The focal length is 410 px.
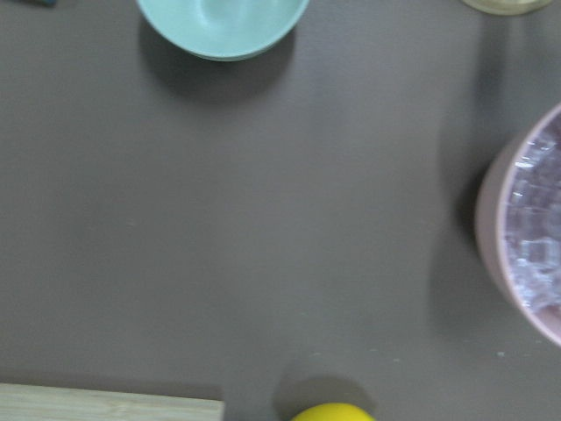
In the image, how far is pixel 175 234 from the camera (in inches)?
14.11

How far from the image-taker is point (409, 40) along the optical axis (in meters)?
0.36

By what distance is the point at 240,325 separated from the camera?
1.197 feet

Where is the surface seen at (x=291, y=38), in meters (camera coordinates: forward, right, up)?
(0.358, 0.009, 0.151)

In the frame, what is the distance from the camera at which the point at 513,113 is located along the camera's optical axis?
36.9 cm

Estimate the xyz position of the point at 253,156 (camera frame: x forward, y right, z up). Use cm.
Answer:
(36.0, -2.5, 4.7)

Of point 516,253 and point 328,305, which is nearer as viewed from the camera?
point 516,253

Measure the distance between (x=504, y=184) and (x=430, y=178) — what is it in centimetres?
9.6

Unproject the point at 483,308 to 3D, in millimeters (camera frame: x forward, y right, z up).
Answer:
(374, 186, -92)

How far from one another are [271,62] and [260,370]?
276mm

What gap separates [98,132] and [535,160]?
35.6cm

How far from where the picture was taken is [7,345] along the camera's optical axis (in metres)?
0.35

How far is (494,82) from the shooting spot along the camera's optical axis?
36.8 cm

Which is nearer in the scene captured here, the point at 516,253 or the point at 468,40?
the point at 516,253

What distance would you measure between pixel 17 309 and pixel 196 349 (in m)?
0.16

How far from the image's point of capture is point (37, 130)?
0.35m

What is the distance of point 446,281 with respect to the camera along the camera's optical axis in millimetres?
372

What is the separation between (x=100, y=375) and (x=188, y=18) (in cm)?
32.0

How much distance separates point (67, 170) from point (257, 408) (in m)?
0.27

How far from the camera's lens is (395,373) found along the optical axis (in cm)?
37.3
